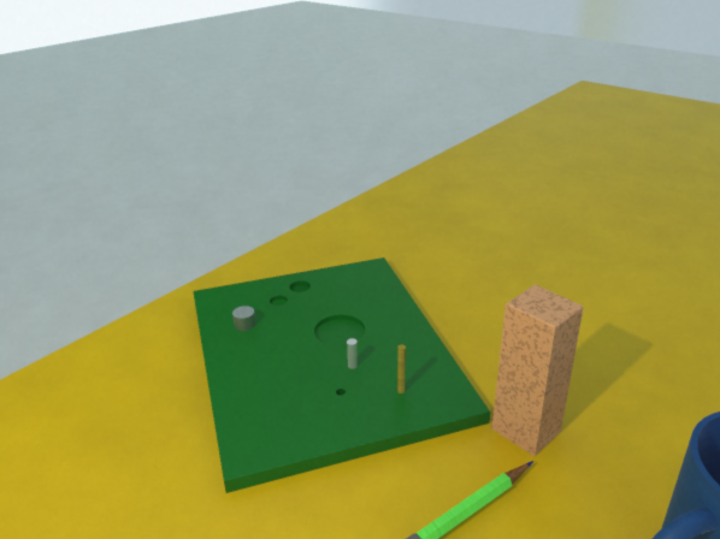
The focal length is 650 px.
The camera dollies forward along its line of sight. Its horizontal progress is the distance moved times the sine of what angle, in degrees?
59
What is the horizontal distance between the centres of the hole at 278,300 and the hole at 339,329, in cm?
7
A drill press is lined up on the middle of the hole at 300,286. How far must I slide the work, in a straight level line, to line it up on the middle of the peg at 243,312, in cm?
7
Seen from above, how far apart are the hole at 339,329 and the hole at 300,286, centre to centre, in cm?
7
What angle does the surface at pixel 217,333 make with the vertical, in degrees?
90
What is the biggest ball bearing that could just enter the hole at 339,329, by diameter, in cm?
4
